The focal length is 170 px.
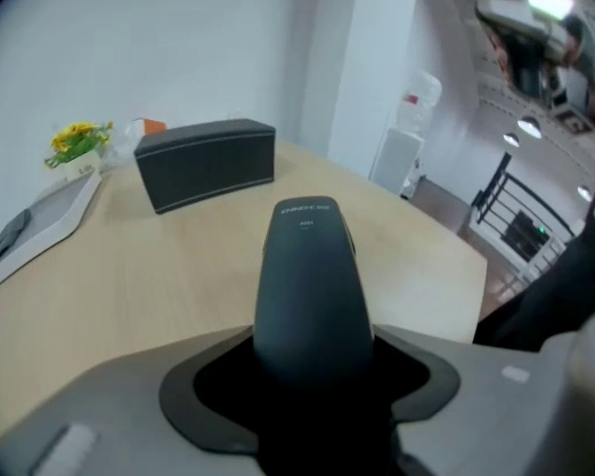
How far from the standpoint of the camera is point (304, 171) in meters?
0.417

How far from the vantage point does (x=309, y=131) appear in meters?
0.914

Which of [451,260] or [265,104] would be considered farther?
[265,104]

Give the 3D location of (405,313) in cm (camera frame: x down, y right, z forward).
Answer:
(8.6, 12.3, 16.4)

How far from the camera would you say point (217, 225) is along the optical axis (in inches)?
9.96

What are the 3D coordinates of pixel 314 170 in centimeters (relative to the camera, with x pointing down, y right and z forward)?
(-17.5, 4.1, 42.9)

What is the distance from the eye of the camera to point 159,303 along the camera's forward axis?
0.521 feet

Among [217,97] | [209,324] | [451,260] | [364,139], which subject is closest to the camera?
[209,324]

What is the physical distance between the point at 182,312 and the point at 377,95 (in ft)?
4.106

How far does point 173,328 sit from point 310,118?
106.8cm

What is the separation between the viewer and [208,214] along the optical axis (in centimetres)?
27.3

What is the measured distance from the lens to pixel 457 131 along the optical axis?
1.934 meters

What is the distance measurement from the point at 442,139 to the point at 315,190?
3.398 meters

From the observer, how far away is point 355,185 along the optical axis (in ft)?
1.264

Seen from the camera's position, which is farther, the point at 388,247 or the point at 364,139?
the point at 364,139

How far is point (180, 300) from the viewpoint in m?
0.164

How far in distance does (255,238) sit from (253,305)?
0.099 m

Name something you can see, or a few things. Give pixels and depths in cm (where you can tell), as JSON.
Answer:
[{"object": "handset", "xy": [310, 287]}, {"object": "black rectangular box", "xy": [205, 160], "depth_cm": 26.8}]
